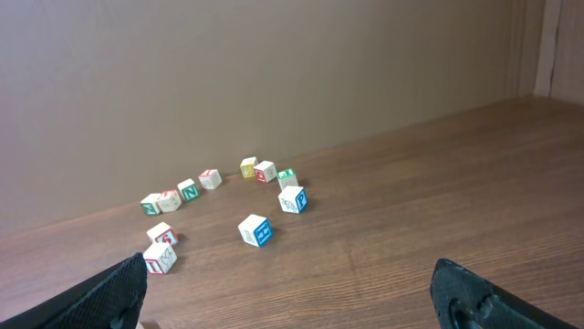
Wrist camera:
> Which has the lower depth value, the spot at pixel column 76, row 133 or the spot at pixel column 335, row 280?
spot at pixel column 335, row 280
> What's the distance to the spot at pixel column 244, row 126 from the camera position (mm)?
609
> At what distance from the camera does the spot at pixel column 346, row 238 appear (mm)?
373
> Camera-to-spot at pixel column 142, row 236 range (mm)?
509
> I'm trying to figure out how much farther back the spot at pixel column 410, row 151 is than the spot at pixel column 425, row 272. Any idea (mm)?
230
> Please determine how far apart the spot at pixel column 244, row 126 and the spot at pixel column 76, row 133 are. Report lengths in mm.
335
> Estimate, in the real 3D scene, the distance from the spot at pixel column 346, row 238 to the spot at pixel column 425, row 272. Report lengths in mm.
101
